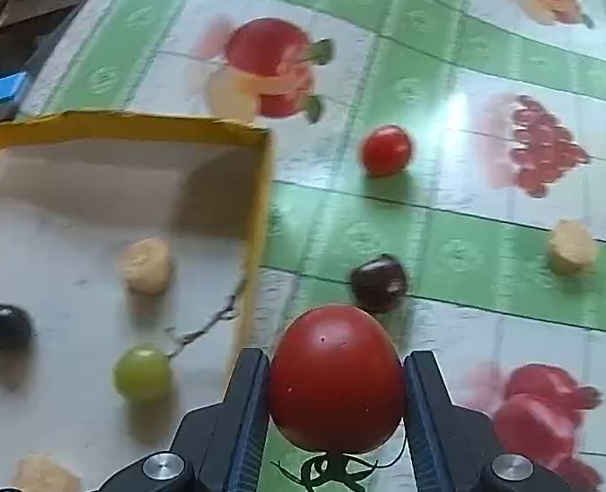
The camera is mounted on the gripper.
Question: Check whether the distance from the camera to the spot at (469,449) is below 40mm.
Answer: no

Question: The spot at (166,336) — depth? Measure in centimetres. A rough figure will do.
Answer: approximately 26cm

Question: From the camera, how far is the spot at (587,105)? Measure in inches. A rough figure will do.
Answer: approximately 14in

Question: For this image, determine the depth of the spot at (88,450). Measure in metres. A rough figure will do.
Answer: approximately 0.23m

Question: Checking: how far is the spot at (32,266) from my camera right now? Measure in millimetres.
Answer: approximately 276mm

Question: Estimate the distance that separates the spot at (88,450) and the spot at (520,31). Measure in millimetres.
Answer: approximately 423mm

